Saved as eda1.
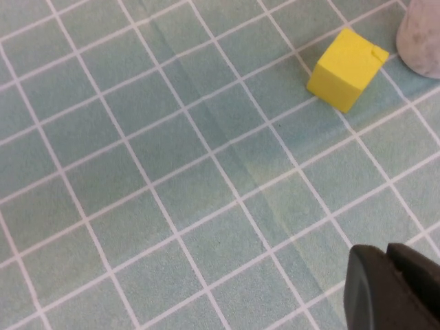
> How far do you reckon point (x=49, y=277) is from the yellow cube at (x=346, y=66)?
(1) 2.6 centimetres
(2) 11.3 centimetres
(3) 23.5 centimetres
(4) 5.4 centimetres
(3)
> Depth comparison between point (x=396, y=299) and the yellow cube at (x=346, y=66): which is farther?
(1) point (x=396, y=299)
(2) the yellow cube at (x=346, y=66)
(2)
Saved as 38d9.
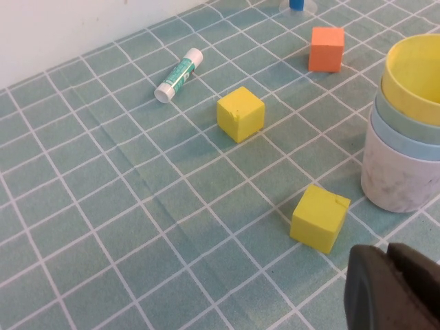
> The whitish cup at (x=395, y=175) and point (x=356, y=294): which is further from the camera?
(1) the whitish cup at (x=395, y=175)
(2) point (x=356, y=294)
(1)
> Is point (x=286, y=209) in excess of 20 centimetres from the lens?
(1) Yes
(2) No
(1)
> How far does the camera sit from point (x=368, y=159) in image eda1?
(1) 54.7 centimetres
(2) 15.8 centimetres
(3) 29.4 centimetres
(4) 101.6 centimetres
(3)
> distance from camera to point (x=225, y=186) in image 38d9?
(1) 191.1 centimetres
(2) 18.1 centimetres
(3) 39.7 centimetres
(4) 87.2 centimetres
(3)
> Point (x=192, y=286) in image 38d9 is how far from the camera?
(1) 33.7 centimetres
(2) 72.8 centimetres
(1)
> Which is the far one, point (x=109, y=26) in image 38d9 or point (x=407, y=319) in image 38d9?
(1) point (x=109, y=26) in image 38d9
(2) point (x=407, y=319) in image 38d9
(1)
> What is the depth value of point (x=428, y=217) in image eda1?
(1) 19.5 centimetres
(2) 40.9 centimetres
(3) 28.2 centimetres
(3)
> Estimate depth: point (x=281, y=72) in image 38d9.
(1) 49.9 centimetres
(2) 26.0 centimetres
(1)
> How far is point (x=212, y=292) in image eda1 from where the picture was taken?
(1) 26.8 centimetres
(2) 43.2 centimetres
(1)
